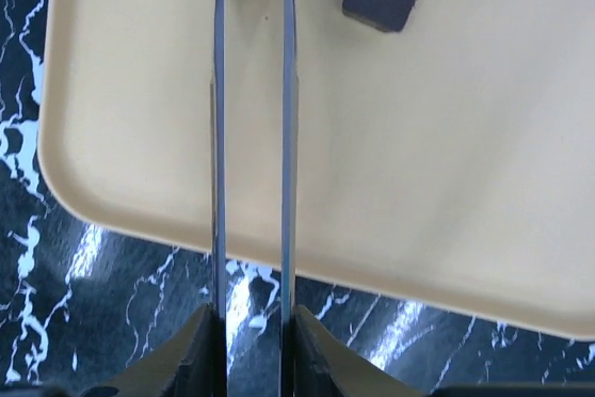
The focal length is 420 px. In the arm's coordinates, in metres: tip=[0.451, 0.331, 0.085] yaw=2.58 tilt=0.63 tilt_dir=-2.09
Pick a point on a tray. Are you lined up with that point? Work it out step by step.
Tray: pixel (447, 191)
Spot straight below the gripper: (258, 265)
Offset right in the picture ≈ 0.091 m
Offset up in the picture ≈ 0.037 m
Picture right, in the arm's axes = (cos(yaw), sin(yaw)) = (cos(2.58), sin(2.58)) = (-0.846, 0.533)
Picture up, in the arm's axes = (-sin(yaw), cos(yaw)) = (-0.533, -0.846)
Move = offset right × picture right + offset up × picture up = 0.091 × (-0.846, 0.533) + 0.037 × (-0.533, -0.846) = (-0.097, 0.017) m
Target = tip + move = (0.451, 0.331) + (-0.097, 0.017) = (0.354, 0.348) m
Length of the move = √((-0.097)² + 0.017²) = 0.098 m
Lined up (within 0.02 m)? 0.098 ≥ 0.02, so no
